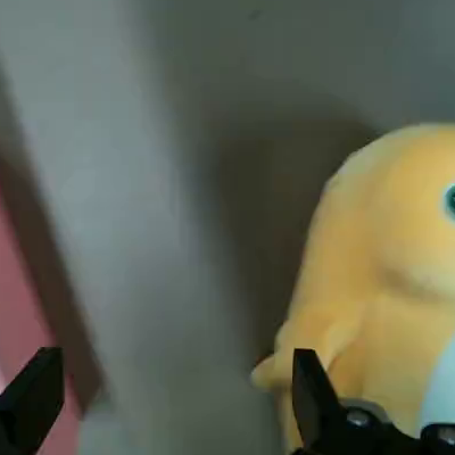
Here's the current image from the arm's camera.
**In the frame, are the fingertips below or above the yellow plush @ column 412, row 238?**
Below.

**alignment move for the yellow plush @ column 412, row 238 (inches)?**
Right 4.7 inches / up 1.1 inches.

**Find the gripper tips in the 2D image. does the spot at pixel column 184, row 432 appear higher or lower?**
Lower.

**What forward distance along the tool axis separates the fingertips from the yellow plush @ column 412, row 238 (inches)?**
Roughly 3.5 inches.

